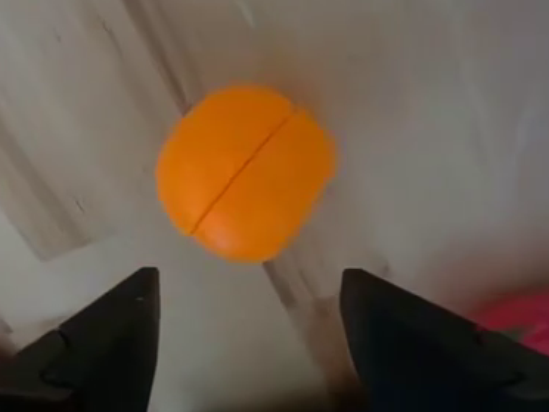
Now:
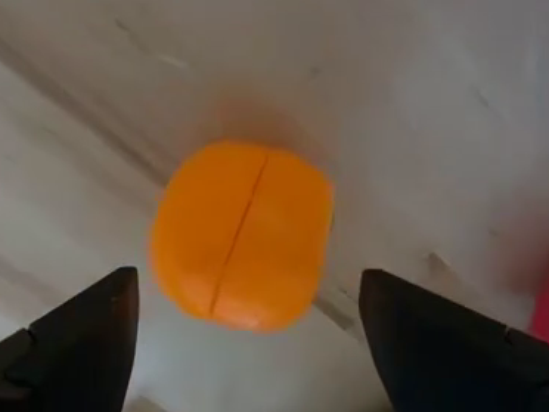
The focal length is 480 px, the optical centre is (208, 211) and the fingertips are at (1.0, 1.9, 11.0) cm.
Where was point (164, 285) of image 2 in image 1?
[162, 193]
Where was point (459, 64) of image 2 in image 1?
[470, 104]
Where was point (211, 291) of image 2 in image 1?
[204, 207]
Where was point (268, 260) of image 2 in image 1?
[267, 192]
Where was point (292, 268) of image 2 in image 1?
[285, 207]
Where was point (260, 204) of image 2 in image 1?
[274, 146]
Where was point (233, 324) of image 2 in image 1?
[212, 242]
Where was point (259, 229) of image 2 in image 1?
[269, 165]
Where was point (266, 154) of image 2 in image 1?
[291, 108]
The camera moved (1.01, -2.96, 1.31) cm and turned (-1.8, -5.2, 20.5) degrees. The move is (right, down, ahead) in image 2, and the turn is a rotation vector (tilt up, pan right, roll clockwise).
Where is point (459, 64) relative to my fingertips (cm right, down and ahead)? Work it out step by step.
Match in image 1: (470, 104)
Lens distortion: small
Corrected for the turn = (470, 104) rotated by (1.8, 5.2, -20.5) degrees = (470, -16)
Parallax in y = -16 − 64 = -80 px
Pixels from centre = -16 − 211 = -227 px
Depth = (focal length × move down − pixels from centre × move ahead) ÷ parallax = (480 × (-2.96) − (-227) × 1.31) ÷ (-80) = (-1420.8 − (-297.37)) ÷ (-80) = -1123.43 ÷ (-80) = 14.0 cm
Right of the camera = (x − centre x) × depth ÷ focal length = (459 − 208) × 14.0 ÷ 480 = 7.3 cm
Down from the camera = (y − centre y) × depth ÷ focal length = (64 − 211) × 14.0 ÷ 480 = -4.3 cm
Offset = (right, down, depth) − fingertips = (7.3, -4.3, 14.0) − (1.0, 1.9, 11.0) = (6.3, -6.2, 3.0) cm
Between the fingers? no
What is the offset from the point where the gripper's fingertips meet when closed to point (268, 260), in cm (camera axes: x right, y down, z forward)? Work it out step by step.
Match in image 1: (267, 192)
Lens distortion: small
Corrected for the turn = (267, 192) rotated by (1.8, 5.2, -20.5) degrees = (298, 149)
Parallax in y = 149 − 260 = -111 px
Pixels from centre = 149 − 211 = -62 px
Depth = (focal length × move down − pixels from centre × move ahead) ÷ parallax = (480 × (-2.96) − (-62) × 1.31) ÷ (-111) = (-1420.8 − (-81.22)) ÷ (-111) = -1339.58 ÷ (-111) = 12.1 cm
Right of the camera = (x − centre x) × depth ÷ focal length = (268 − 208) × 12.1 ÷ 480 = 1.5 cm
Down from the camera = (y − centre y) × depth ÷ focal length = (260 − 211) × 12.1 ÷ 480 = 1.2 cm
Offset = (right, down, depth) − fingertips = (1.5, 1.2, 12.1) − (1.0, 1.9, 11.0) = (0.5, -0.7, 1.1) cm
Between the fingers? maybe
